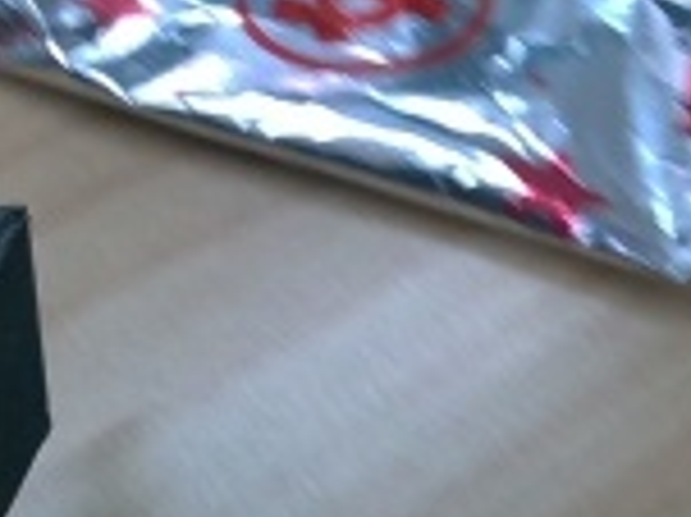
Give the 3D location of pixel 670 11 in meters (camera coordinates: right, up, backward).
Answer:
(0.047, 0.035, -0.144)

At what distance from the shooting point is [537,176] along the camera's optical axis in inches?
5.39

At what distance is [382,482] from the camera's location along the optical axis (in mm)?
125

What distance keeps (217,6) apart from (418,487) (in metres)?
0.074

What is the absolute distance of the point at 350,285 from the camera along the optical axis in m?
0.136

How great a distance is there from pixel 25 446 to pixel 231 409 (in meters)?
0.034

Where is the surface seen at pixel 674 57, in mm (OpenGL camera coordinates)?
(47, 28, -142)

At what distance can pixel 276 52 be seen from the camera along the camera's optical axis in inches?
5.63

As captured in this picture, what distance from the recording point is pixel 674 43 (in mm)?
142

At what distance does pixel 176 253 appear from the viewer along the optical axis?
137 mm

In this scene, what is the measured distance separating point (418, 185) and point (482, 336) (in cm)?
2.2

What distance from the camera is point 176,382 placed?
129mm

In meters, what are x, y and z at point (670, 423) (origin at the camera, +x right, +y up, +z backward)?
(0.043, -0.022, -0.130)

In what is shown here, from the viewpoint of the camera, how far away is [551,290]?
13.8 cm

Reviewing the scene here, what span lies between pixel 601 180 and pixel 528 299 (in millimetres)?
19

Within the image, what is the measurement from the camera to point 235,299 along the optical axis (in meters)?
0.134

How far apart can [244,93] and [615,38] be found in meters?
0.053

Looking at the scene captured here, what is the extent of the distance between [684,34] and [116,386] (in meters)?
0.093
